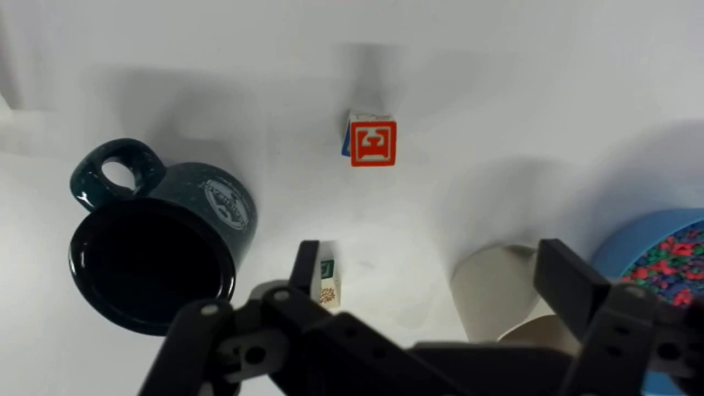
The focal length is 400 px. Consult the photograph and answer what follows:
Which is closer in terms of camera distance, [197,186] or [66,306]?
[197,186]

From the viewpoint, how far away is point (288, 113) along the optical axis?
0.314 meters

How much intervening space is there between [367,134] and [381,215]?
106 millimetres

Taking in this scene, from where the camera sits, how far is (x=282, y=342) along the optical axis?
11.1 centimetres

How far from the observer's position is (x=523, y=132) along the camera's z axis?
322mm

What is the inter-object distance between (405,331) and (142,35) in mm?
338

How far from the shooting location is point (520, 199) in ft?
1.129

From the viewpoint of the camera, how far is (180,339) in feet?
0.316

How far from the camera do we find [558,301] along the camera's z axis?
144mm

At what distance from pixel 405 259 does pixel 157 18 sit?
0.897ft

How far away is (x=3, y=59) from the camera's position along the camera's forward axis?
297 mm

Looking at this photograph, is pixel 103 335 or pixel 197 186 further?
pixel 103 335

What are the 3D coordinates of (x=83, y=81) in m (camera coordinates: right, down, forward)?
(-0.203, -0.090, 0.303)

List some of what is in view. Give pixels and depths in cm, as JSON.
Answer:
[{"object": "pale square printed block", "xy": [330, 287], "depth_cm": 33.9}]

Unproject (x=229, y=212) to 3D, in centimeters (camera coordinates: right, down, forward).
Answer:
(-8.8, 0.8, 28.7)

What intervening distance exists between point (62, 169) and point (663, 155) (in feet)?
1.610

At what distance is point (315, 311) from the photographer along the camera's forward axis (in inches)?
4.20

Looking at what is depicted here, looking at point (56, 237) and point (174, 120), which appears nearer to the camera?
point (174, 120)
